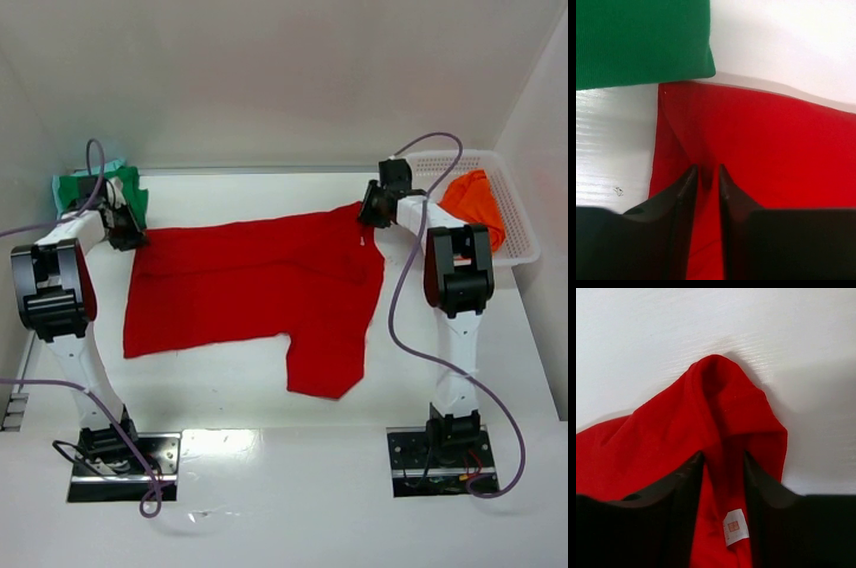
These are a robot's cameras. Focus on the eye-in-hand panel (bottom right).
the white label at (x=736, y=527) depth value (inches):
6.1
